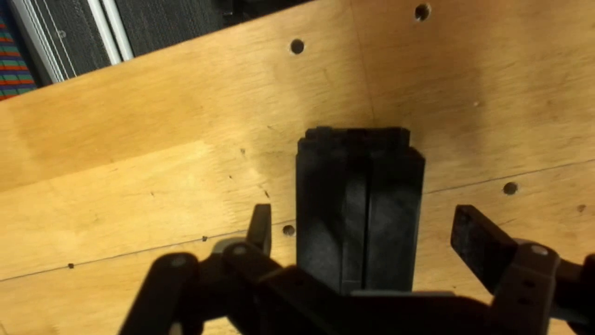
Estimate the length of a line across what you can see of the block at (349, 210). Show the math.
Real size ≈ 7.0 cm
Edge pixels: (296, 210), (420, 211)
Size in pixels = sqrt((420 - 296)^2 + (211 - 210)^2) = 124 px
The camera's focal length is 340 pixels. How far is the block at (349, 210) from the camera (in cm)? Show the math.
Distance from the camera = focal length * real size / size in pixels = 340 * 7.0 / 124 = 19.2 cm
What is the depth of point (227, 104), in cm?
24.2
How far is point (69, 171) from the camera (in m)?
0.27
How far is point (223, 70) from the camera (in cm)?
23.6
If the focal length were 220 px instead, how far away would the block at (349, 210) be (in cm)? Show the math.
Distance from the camera = focal length * real size / size in pixels = 220 * 7.0 / 124 = 12.4 cm
